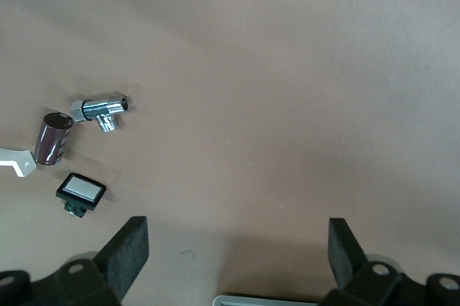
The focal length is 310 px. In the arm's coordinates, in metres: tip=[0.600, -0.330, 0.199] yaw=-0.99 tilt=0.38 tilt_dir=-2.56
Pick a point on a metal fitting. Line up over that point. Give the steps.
Metal fitting: pixel (101, 110)
Spot straight below the gripper: (247, 91)
Error right in the picture ~ -0.162 m
Error up in the picture ~ -0.014 m
Picture right, in the arm's axes = (cos(yaw), sin(yaw)) = (cos(-0.99), sin(-0.99)) = (0.549, -0.836)
Picture up, in the arm's axes = (-sin(yaw), cos(yaw)) = (0.836, 0.549)
Move = error right * picture right + error up * picture up = -0.162 * (0.549, -0.836) + (-0.014) * (0.836, 0.549) = (-0.101, 0.128) m
Goal = tip + move = (0.600, -0.330) + (-0.101, 0.128) = (0.499, -0.202) m
Distance to move = sqrt((-0.101)**2 + 0.128**2) = 0.163 m
Lined up before moving (within 0.02 m)? 0.163 >= 0.02, so no
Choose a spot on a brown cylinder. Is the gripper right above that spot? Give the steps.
Brown cylinder: pixel (57, 123)
Spot straight below the gripper: (247, 91)
Error right in the picture ~ -0.218 m
Error up in the picture ~ -0.031 m
Picture right, in the arm's axes = (cos(yaw), sin(yaw)) = (cos(-0.99), sin(-0.99)) = (0.549, -0.836)
Picture up, in the arm's axes = (-sin(yaw), cos(yaw)) = (0.836, 0.549)
Move = error right * picture right + error up * picture up = -0.218 * (0.549, -0.836) + (-0.031) * (0.836, 0.549) = (-0.146, 0.165) m
Goal = tip + move = (0.600, -0.330) + (-0.146, 0.165) = (0.454, -0.165) m
Distance to move = sqrt((-0.146)**2 + 0.165**2) = 0.220 m
Lined up (within 0.02 m)? 0.220 >= 0.02, so no
